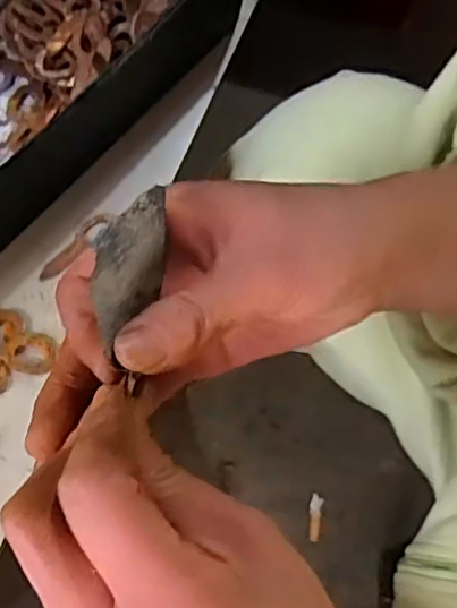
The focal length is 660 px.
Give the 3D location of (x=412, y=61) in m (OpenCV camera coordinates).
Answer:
(0.253, -0.343, 1.097)

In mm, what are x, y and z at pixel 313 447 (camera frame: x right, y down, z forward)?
(99, 177, 811)

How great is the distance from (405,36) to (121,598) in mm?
1059

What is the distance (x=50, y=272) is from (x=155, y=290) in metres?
0.158

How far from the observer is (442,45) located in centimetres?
108.8

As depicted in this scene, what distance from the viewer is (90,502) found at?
155mm

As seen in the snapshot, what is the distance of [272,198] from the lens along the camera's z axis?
0.243 metres

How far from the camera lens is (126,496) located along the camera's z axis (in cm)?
15.7

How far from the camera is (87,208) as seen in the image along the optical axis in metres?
0.394

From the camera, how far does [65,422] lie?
0.670ft

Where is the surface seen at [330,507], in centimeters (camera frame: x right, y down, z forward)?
(11.7, 24.3, 78.6)

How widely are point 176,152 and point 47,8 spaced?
118 mm

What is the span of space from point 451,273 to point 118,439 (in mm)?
170

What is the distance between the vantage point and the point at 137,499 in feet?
0.521

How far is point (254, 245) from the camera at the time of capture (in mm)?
220

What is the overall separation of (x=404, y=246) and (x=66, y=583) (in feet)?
0.551

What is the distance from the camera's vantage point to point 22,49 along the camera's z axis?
41.1 centimetres
